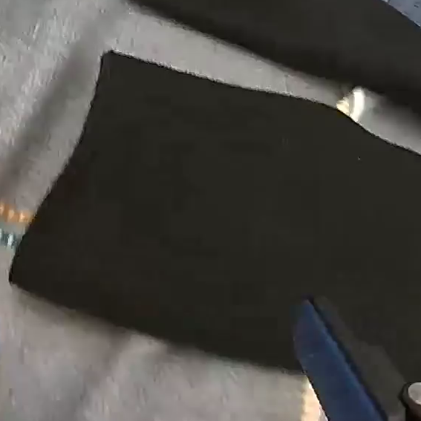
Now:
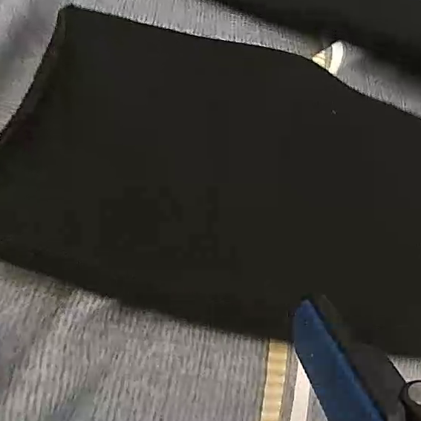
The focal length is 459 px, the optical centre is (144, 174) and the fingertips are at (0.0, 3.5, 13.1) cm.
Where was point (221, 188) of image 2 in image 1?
[259, 235]
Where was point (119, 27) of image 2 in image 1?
[156, 73]
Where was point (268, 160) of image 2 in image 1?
[300, 208]
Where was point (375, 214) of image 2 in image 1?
[396, 255]
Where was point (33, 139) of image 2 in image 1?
[81, 184]
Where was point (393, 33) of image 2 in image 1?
[406, 77]
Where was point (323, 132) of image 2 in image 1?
[348, 179]
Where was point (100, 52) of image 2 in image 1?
[141, 98]
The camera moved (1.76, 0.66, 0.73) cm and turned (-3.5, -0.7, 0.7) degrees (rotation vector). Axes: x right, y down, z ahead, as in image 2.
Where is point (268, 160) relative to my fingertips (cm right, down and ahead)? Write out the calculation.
Match in image 1: (300, 208)
Lens distortion: too large to triangulate
Depth by eye ≈ 16.0 cm
Right of the camera ≈ 4.5 cm
Down from the camera ≈ -0.5 cm
From the fingertips = (right, down, depth) - fingertips = (4.5, -0.5, 16.0) - (0.0, 3.5, 13.1) = (4.5, -4.0, 2.9) cm
Between the fingers? no
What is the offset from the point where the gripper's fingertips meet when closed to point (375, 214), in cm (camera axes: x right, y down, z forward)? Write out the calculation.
Match in image 1: (396, 255)
Lens distortion: too large to triangulate
Depth by eye ≈ 16.2 cm
Right of the camera ≈ 9.0 cm
Down from the camera ≈ 1.6 cm
From the fingertips = (right, down, depth) - fingertips = (9.0, 1.6, 16.2) - (0.0, 3.5, 13.1) = (9.0, -1.9, 3.1) cm
Between the fingers? no
